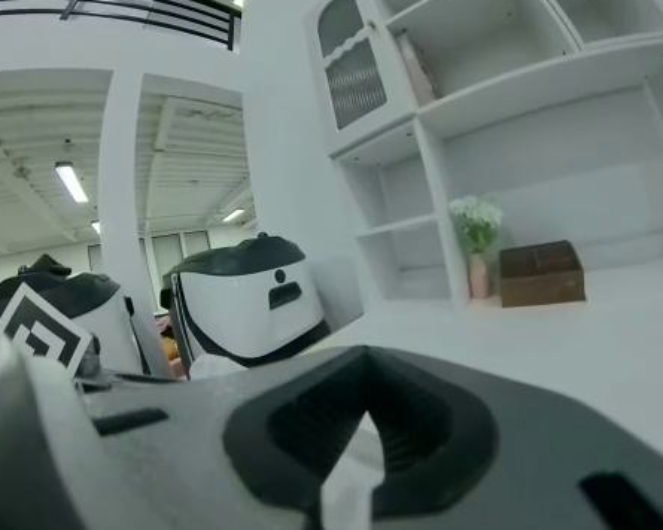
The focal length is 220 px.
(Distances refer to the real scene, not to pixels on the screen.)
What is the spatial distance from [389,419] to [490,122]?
763 millimetres

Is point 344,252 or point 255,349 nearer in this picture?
point 255,349

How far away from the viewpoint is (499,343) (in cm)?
32.2

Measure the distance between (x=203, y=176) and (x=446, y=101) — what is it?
3.561 metres

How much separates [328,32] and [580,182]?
36.24 inches

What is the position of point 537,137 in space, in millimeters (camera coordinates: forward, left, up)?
(407, -566, 354)

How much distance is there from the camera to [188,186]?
326.9 centimetres

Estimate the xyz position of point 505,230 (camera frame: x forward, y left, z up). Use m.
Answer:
(0.541, -0.517, 0.096)

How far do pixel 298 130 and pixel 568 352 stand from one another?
4.256 ft

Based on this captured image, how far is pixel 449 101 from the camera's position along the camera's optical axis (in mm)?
378

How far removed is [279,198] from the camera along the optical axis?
129.2cm

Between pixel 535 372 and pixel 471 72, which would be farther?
pixel 471 72

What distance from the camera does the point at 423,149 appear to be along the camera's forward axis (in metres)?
0.455

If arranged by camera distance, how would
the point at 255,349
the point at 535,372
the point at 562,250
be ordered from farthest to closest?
1. the point at 255,349
2. the point at 562,250
3. the point at 535,372

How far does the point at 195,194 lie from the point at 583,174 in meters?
4.582

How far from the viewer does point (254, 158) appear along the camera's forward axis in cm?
143.2

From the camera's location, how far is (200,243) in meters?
4.864

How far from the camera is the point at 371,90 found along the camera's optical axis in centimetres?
48.8

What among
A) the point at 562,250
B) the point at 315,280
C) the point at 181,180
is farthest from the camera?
the point at 181,180

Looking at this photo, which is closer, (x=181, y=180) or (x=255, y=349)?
(x=255, y=349)

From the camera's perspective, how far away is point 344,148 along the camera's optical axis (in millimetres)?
595

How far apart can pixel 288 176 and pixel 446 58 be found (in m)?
0.938

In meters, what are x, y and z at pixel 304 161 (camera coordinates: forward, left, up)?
(1.071, 0.147, 0.514)
